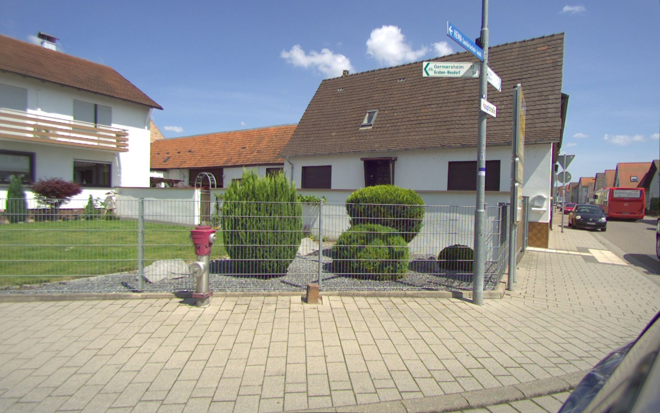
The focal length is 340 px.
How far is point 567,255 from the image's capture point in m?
9.52

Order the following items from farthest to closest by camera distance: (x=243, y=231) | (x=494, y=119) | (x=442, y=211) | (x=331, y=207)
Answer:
1. (x=494, y=119)
2. (x=331, y=207)
3. (x=442, y=211)
4. (x=243, y=231)

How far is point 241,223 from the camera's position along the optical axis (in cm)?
555

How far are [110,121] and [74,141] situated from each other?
211 cm

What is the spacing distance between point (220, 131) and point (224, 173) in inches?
214

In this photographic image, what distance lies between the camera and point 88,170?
2066cm

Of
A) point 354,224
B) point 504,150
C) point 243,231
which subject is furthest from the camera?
point 504,150

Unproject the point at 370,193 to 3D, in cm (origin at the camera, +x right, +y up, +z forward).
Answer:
(95, 18, 719)

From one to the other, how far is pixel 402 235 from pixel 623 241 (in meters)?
11.9

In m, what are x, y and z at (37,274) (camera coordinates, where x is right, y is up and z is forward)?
(-4.66, -1.11, 5.52)

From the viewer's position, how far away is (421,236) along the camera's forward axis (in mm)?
8651

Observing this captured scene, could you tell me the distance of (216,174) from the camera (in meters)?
24.8

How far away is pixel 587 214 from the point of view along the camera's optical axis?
19.5 meters

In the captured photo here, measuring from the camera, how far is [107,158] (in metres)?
17.9

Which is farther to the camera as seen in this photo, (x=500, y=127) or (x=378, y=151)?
(x=378, y=151)

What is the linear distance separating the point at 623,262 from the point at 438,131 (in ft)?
23.4

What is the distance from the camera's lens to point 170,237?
9.60 m

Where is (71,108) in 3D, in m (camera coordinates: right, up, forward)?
(-12.27, 4.35, 16.48)

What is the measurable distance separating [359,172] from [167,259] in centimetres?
1048

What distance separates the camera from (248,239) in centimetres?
547

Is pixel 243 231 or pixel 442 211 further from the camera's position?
pixel 442 211

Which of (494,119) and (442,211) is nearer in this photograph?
(442,211)

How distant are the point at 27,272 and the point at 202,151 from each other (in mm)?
21990
